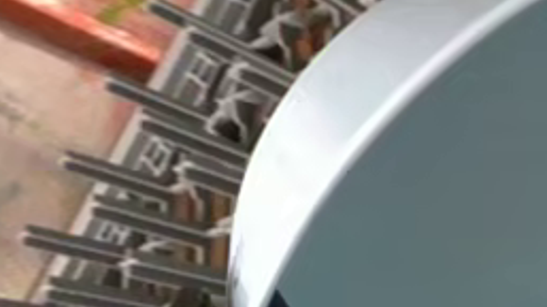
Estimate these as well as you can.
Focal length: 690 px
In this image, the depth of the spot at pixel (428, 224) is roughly 13.6 centimetres.
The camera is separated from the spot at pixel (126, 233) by 46.8 centimetres.
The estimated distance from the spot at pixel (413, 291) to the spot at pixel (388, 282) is 0.7 centimetres.
